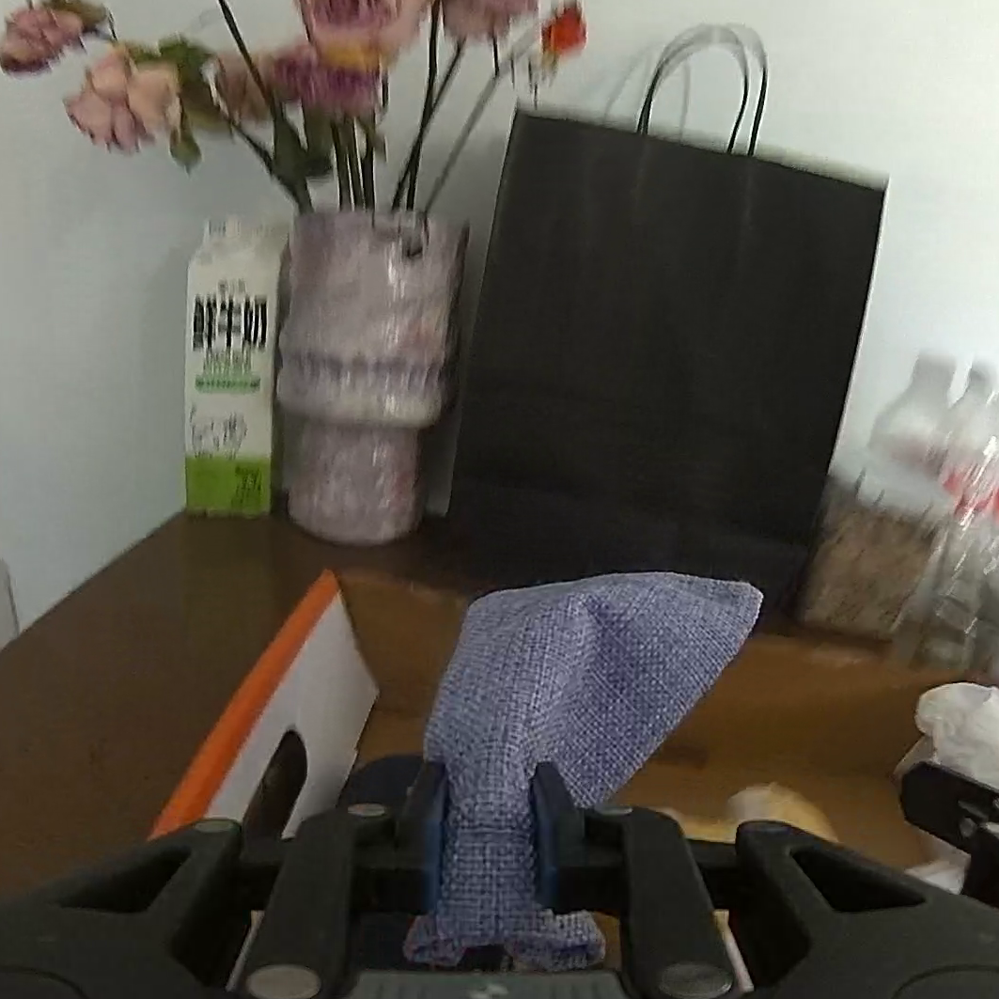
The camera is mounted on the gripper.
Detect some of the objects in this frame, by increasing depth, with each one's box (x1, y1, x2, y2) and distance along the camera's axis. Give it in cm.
pink flower: [65, 47, 181, 153]; 29.0 cm
pink flower: [263, 42, 381, 117]; 29.4 cm
cardboard box: [155, 573, 948, 868]; 32.2 cm
pink flower: [214, 51, 269, 124]; 38.6 cm
black paper bag: [450, 112, 883, 604]; 43.2 cm
ceramic flower vase: [277, 210, 467, 545]; 44.0 cm
milk carton: [185, 219, 288, 516]; 45.6 cm
clear plastic bottle: [869, 352, 956, 478]; 51.4 cm

